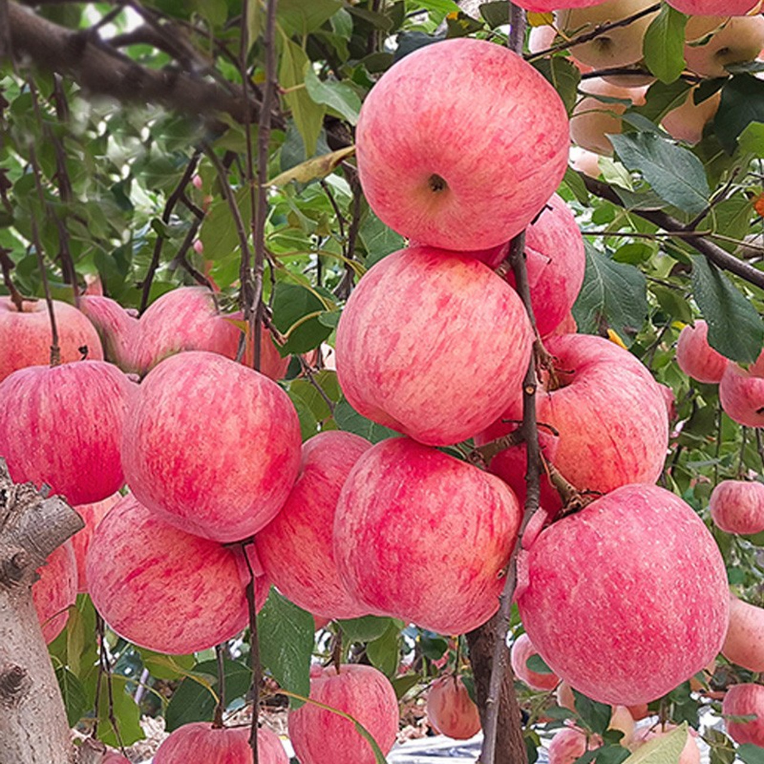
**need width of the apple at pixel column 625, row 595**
3 in

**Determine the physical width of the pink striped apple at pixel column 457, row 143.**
3 in

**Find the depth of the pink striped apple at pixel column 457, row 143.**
21 in

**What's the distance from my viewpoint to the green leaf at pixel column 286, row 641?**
30 in

